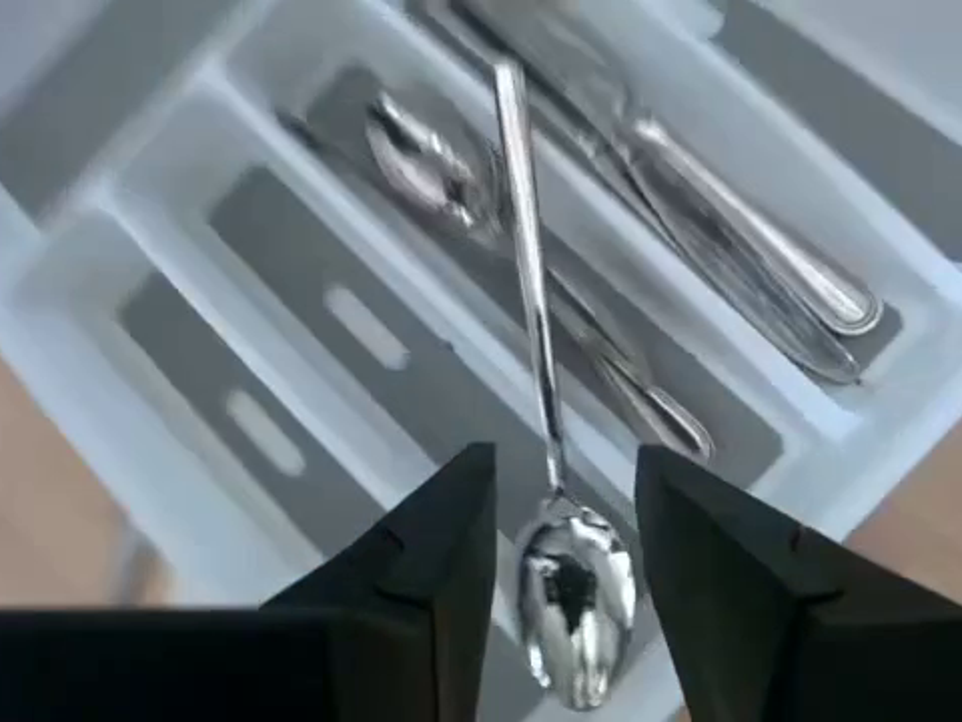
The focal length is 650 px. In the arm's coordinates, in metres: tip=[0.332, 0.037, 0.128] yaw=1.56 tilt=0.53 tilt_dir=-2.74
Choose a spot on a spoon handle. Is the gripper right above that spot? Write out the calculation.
Spoon handle: at (552, 428)
Where the gripper would land: (626, 453)
Gap right in the picture ≈ -0.027 m
Gap up in the picture ≈ 0.009 m
Picture right, in the arm's axes = (cos(yaw), sin(yaw)) = (cos(1.56), sin(1.56)) = (0.011, 1.000)
Picture up, in the arm's axes = (-sin(yaw), cos(yaw)) = (-1.000, 0.011)
Move = gap right × picture right + gap up × picture up = -0.027 × (0.011, 1.000) + 0.009 × (-1.000, 0.011) = (-0.009, -0.027) m
New position = tip + move = (0.332, 0.037) + (-0.009, -0.027) = (0.323, 0.010) m
Distance to move = √((-0.009)² + (-0.027)²) = 0.028 m
Lined up (within 0.02 m)? 0.028 ≥ 0.02, so no
